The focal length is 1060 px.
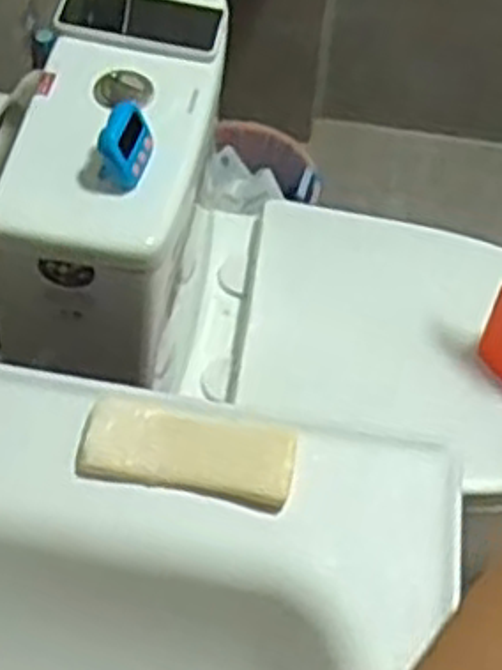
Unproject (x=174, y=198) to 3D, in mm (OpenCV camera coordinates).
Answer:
(-67, -119, 919)

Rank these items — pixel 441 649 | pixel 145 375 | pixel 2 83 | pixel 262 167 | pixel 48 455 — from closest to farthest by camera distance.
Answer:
pixel 441 649 → pixel 48 455 → pixel 145 375 → pixel 2 83 → pixel 262 167

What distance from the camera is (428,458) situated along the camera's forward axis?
2.421 feet

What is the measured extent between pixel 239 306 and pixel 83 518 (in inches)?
23.17

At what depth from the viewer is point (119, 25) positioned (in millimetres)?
1043

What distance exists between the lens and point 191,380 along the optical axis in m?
1.22

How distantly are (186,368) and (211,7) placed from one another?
413mm

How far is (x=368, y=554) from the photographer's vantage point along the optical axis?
69.9cm

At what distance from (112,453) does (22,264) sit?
0.866 feet

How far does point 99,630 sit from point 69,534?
6.5cm

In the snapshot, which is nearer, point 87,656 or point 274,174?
point 87,656

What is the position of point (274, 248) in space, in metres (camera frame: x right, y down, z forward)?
(0.029, -0.105, 1.286)

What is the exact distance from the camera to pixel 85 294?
0.94 m

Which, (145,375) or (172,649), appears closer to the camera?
(172,649)

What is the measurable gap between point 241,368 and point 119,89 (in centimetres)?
39.2

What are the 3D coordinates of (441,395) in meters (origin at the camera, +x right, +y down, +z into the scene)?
(0.206, 0.062, 1.193)

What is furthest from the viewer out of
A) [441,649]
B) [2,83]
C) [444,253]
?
[444,253]

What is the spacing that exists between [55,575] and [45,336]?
330 millimetres

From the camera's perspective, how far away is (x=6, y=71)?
3.770 ft

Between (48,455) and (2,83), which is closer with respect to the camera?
(48,455)

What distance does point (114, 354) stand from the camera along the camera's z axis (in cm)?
99.4

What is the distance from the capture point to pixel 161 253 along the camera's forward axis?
0.90 metres

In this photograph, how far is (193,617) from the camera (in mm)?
702
